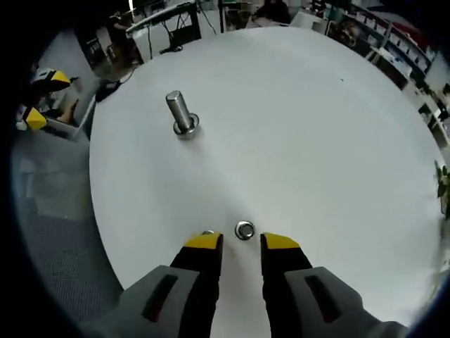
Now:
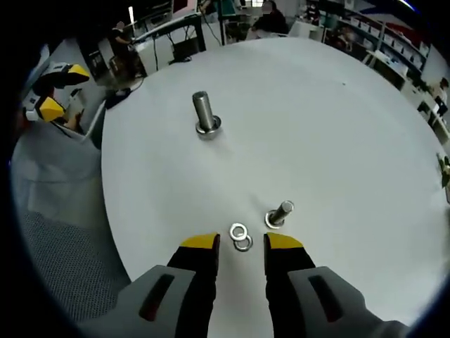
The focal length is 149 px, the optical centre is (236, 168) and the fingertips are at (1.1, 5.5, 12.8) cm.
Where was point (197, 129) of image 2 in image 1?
[174, 128]
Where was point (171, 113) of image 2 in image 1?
[154, 108]
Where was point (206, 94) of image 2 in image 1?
[180, 94]
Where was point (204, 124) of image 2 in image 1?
[181, 124]
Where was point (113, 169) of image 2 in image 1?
[99, 167]
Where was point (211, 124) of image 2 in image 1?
[188, 124]
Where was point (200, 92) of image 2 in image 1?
[173, 92]
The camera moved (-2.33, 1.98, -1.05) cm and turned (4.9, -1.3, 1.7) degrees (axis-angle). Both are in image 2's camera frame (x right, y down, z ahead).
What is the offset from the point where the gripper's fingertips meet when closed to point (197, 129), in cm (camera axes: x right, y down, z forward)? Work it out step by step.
Same point in image 1: (174, 128)
Lens distortion: too large to triangulate
Estimated depth ≈ 19.5 cm
Right of the camera ≈ -5.3 cm
Down from the camera ≈ -5.4 cm
From the fingertips = (right, down, depth) − fingertips = (-5.3, -5.4, 19.5) − (1.1, 5.5, 12.8) = (-6.4, -10.9, 6.7) cm
Between the fingers? no
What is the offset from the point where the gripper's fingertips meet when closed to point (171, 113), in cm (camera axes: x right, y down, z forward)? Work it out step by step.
Same point in image 1: (154, 108)
Lens distortion: too large to triangulate
Estimated depth ≈ 24.5 cm
Right of the camera ≈ -12.1 cm
Down from the camera ≈ -10.4 cm
From the fingertips = (right, down, depth) − fingertips = (-12.1, -10.4, 24.5) − (1.1, 5.5, 12.8) = (-13.2, -15.9, 11.7) cm
Between the fingers? no
